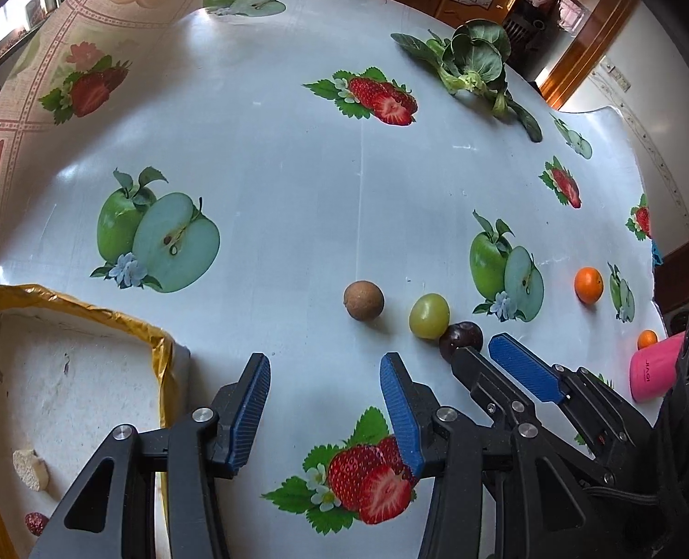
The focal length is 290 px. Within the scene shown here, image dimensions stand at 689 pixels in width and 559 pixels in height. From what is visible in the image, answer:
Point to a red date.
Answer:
[36, 523]

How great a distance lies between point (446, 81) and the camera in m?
0.217

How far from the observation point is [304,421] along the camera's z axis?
135mm

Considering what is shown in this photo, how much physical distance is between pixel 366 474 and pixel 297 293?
0.362 feet

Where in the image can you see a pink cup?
(653, 374)

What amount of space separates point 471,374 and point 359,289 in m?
0.072

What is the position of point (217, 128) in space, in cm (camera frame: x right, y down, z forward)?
(-8.2, -10.1, 15.5)

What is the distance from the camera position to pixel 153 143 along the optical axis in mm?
144

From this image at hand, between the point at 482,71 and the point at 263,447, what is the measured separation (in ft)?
1.257

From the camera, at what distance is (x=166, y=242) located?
5.57 inches

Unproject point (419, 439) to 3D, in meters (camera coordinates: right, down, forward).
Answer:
(0.022, 0.045, 0.070)

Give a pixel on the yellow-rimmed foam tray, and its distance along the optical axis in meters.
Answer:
[161, 353], 0.096 meters

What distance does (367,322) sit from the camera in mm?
160

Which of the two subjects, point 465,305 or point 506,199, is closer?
point 465,305

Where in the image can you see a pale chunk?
(31,469)

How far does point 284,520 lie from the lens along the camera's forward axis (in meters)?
0.111

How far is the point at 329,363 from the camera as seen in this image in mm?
148

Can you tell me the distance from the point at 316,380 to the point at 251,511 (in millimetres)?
86

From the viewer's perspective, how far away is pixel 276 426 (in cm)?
13.1

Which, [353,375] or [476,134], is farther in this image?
[476,134]

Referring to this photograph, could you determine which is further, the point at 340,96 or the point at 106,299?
the point at 340,96
